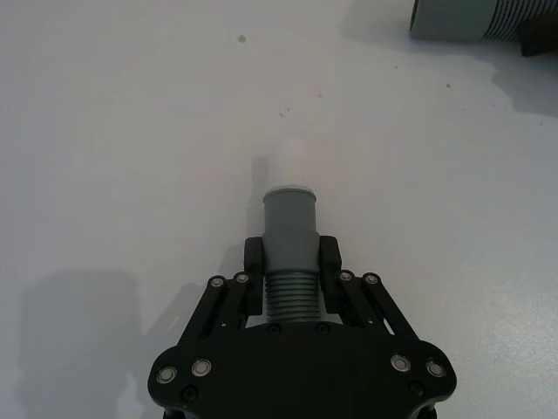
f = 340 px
- I want to know how far the spot at x=295, y=87 is from the camera.
- 233 mm, roughly.
- I want to know how far the spot at x=369, y=286 is from the camera.
- 150 mm, roughly.
- I want to know how far the spot at x=479, y=81 is from the camera.
- 240 mm, roughly.
- I want to know how far the spot at x=106, y=371 is from the camera.
- 168 mm, roughly.
- I want to know how far the spot at x=333, y=90 is from the camera.
- 234 mm, roughly.
- I want to know how far the spot at x=68, y=108 is from the camera.
- 218 mm, roughly.
- How far is the spot at x=438, y=244 from where the picture was taken?
- It's about 200 mm away.
- Any idea how far the spot at x=68, y=108 is from the spot at x=369, y=286?
- roughly 211 mm
